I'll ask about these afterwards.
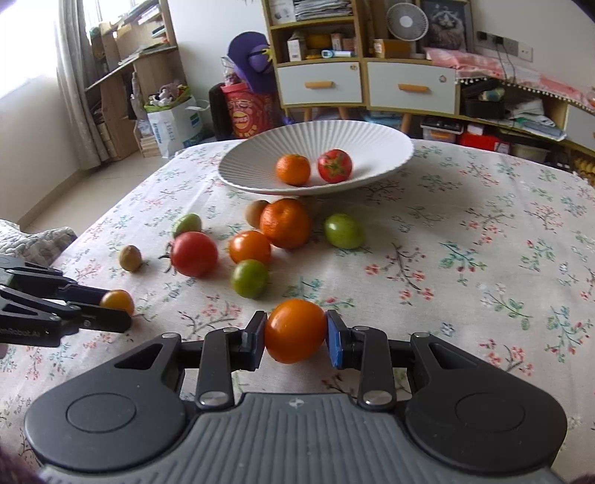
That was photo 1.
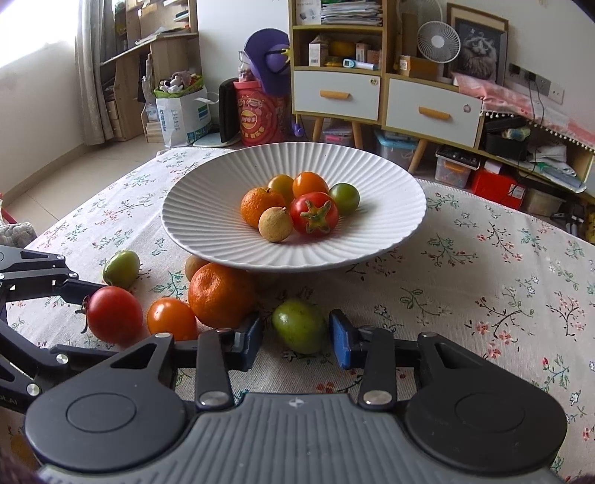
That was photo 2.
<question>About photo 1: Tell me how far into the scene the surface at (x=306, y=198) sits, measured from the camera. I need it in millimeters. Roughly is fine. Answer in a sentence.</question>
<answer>Measured from the camera, the surface at (x=306, y=198) is 258 millimeters away.</answer>
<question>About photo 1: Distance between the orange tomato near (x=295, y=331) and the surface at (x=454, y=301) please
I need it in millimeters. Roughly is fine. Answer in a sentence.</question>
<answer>The distance of the orange tomato near (x=295, y=331) from the surface at (x=454, y=301) is about 116 millimeters.</answer>
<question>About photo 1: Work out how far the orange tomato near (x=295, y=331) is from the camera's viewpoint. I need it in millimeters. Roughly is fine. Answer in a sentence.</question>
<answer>The picture puts the orange tomato near (x=295, y=331) at a depth of 121 millimeters.</answer>
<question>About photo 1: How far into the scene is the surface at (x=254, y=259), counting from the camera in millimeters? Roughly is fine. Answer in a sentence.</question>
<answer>From the look of it, the surface at (x=254, y=259) is 201 millimeters from the camera.</answer>
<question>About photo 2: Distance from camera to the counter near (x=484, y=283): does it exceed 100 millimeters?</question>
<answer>Yes.</answer>
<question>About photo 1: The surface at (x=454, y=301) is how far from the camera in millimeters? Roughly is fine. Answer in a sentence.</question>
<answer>The camera is separated from the surface at (x=454, y=301) by 163 millimeters.</answer>
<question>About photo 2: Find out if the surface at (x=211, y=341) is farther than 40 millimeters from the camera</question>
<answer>Yes.</answer>
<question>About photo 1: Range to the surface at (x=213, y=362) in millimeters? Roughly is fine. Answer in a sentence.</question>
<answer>The surface at (x=213, y=362) has a depth from the camera of 73 millimeters.</answer>
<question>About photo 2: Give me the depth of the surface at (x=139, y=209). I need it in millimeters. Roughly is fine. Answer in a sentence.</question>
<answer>The camera is separated from the surface at (x=139, y=209) by 281 millimeters.</answer>
